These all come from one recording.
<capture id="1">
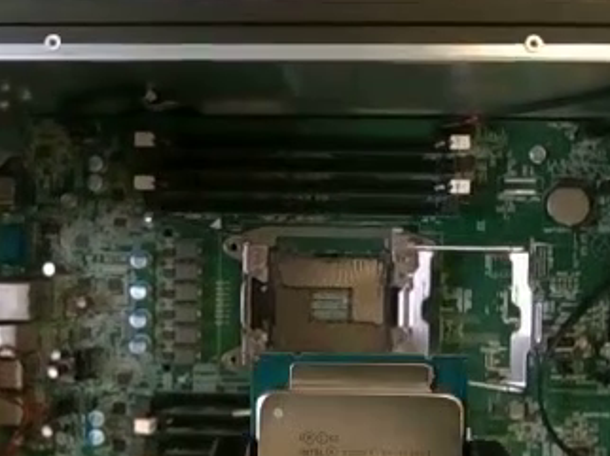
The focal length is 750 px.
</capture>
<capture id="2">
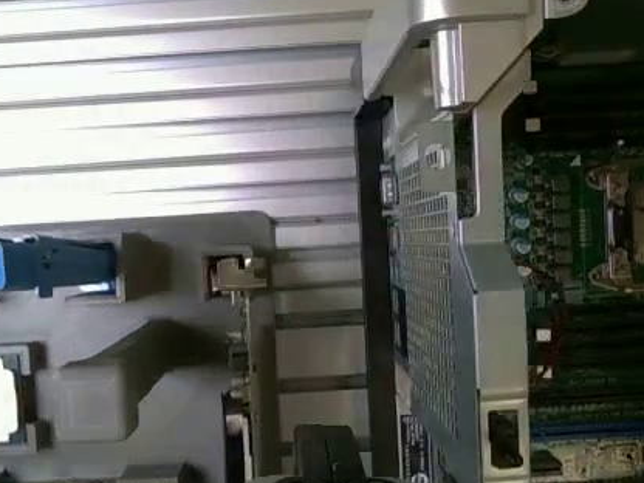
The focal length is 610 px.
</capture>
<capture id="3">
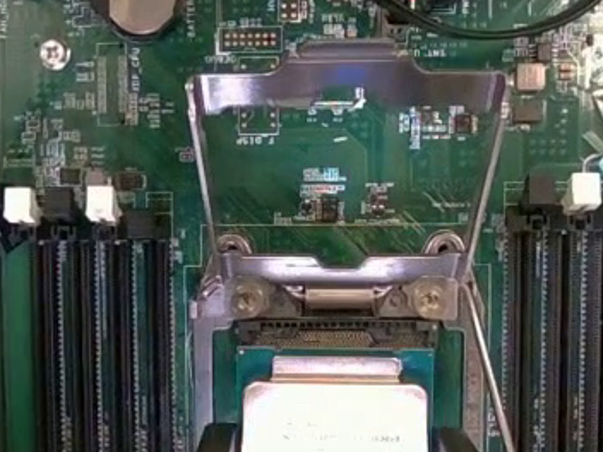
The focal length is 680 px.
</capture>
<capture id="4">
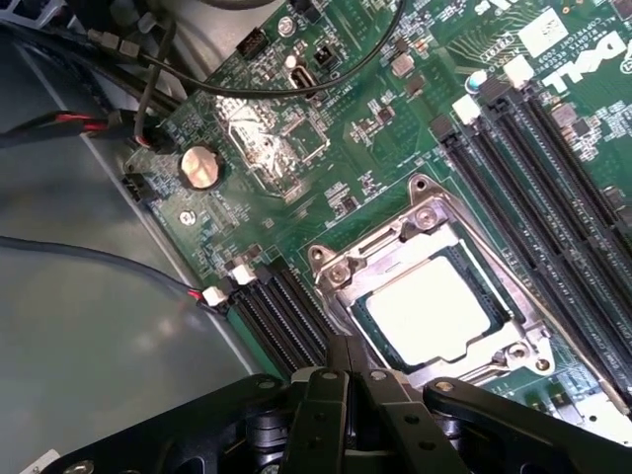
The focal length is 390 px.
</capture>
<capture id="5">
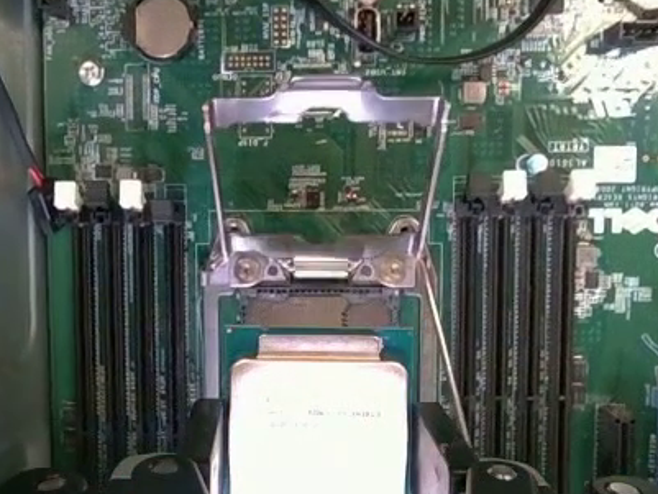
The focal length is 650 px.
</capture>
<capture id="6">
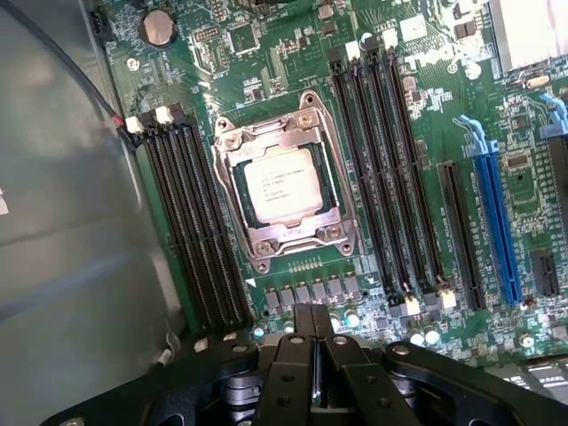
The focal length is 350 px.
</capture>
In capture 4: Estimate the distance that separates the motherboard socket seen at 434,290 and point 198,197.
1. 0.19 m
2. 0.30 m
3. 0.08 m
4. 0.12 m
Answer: 4
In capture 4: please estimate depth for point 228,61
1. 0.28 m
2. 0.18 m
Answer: 2
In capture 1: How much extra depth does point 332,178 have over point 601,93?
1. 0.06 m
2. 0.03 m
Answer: 1
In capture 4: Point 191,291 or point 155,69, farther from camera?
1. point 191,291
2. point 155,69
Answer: 1
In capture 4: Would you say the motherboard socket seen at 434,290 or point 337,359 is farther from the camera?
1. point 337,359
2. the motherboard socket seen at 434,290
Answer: 2
